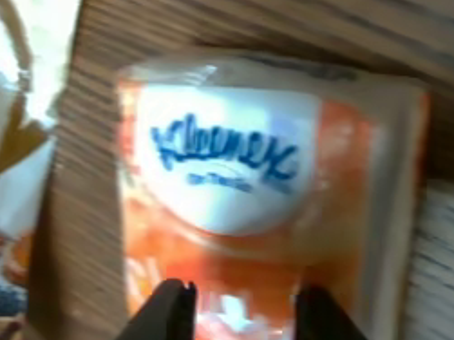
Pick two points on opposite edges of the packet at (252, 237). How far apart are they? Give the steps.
Real size ≈ 5.3 cm
Edges: (123, 221), (405, 257)
Size in the image = √((405 - 123)² + (257 - 221)²) = 284 px
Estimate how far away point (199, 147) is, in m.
0.097
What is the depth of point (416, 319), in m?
0.120
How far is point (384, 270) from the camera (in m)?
0.105
